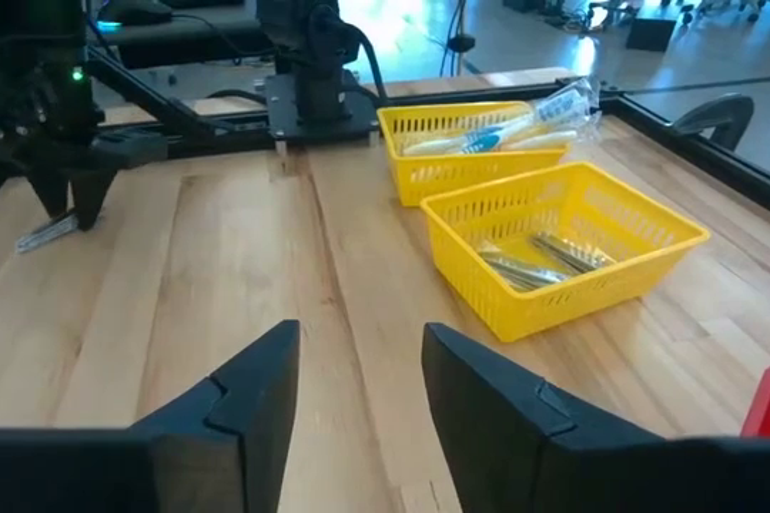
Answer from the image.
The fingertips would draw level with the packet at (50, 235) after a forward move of 30 cm.
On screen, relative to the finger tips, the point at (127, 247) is higher.
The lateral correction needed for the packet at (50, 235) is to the left.
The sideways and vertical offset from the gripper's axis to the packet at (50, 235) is 26 cm left and 7 cm down.
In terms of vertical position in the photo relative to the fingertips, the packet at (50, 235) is further up.
